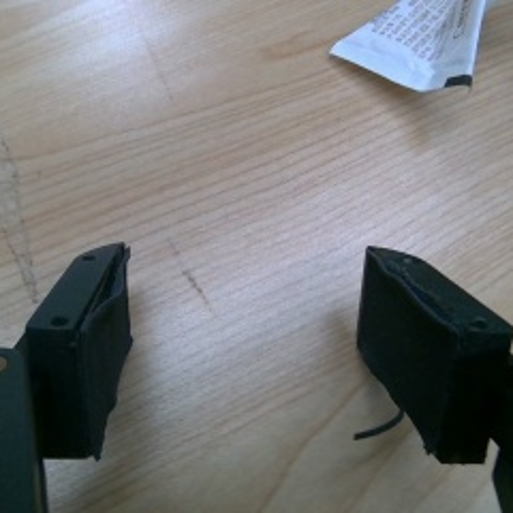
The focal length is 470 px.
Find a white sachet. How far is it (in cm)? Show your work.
Pixel: (417, 37)
Edges: (334, 45), (477, 45)
Size in pixels = 477 − 334 = 143 px
Physical size ≈ 4.1 cm
Depth = focal length × physical size ÷ size in pixels = 470 × 4.1 ÷ 143 = 13.5 cm
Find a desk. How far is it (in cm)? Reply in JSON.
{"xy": [201, 169], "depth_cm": 13.0}
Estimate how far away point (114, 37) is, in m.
0.150
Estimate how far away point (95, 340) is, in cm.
7.4
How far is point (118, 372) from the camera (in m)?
0.085
